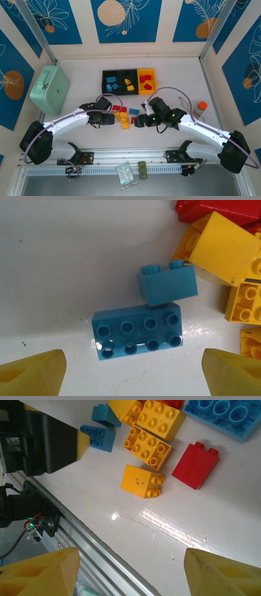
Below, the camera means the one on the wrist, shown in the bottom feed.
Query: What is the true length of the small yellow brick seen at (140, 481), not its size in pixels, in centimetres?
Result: 5.0 cm.
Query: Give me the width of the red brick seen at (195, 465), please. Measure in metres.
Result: 0.033 m.
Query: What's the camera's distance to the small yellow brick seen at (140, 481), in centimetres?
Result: 18.6 cm.
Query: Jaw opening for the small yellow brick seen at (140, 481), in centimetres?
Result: 3.2 cm.
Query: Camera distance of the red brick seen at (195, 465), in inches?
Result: 6.4 in.
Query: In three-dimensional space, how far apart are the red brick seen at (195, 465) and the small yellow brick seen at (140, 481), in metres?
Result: 0.061 m.
